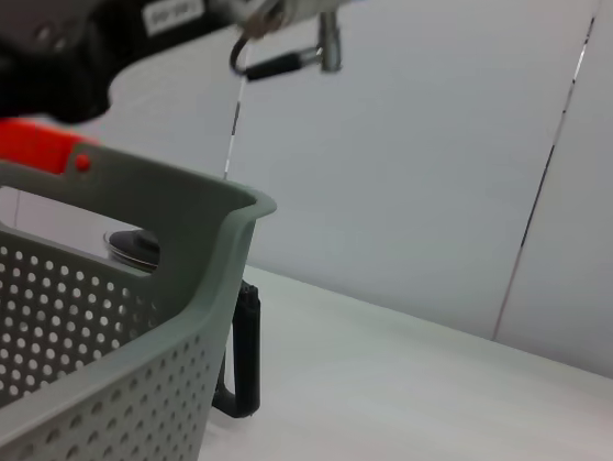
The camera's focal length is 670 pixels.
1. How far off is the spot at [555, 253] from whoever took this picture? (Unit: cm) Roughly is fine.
77 centimetres
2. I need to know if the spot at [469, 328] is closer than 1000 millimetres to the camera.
yes
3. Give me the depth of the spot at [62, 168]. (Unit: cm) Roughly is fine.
37 centimetres
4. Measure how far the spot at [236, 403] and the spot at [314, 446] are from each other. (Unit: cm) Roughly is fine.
7 centimetres
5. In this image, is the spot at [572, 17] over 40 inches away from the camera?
no
